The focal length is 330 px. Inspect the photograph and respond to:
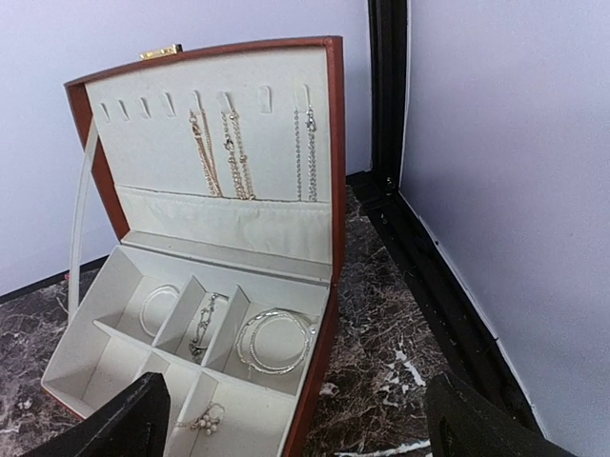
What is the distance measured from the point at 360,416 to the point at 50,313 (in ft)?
1.27

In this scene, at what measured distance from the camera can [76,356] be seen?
25.0cm

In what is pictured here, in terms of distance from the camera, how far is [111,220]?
11.51 inches

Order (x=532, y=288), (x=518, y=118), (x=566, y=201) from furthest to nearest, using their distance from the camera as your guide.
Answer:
(x=532, y=288), (x=518, y=118), (x=566, y=201)

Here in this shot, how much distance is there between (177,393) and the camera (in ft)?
0.83

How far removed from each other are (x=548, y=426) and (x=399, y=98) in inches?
14.62

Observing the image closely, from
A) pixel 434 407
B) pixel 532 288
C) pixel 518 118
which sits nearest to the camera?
pixel 434 407

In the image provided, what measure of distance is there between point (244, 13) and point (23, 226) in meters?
0.36

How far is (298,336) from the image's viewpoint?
0.28 meters

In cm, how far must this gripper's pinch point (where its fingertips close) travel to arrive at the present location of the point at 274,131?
16.2

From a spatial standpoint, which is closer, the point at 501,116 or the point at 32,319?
the point at 501,116

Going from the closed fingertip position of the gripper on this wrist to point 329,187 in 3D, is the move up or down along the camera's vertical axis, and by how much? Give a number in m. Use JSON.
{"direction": "up", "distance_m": 0.080}

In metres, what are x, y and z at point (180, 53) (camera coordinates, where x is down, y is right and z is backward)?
(-0.112, -0.074, -0.180)

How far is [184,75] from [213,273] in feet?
0.54

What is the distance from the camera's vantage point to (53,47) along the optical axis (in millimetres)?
205

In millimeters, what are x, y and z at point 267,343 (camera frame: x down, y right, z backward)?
(101, -25, -276)

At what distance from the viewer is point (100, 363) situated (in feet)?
0.91

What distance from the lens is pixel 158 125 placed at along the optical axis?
0.23 metres

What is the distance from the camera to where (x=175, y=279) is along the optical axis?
319mm

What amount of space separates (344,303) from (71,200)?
32.6 centimetres

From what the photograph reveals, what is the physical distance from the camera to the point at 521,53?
0.517ft

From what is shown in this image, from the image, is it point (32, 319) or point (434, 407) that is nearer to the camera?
point (434, 407)

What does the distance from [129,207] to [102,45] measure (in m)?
0.16

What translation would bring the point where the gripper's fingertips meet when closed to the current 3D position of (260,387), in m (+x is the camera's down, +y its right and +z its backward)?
(0.065, -0.026, -0.127)

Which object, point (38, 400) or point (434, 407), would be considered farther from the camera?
point (38, 400)

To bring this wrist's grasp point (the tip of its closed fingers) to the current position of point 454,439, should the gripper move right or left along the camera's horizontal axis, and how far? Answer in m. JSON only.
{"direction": "right", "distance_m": 0.046}

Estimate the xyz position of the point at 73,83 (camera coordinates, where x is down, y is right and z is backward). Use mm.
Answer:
(-124, -189, -214)
